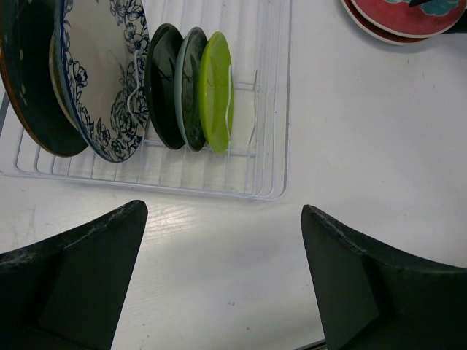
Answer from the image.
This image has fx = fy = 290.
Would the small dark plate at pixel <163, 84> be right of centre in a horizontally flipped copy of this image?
yes
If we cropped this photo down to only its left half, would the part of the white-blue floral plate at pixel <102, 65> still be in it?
yes
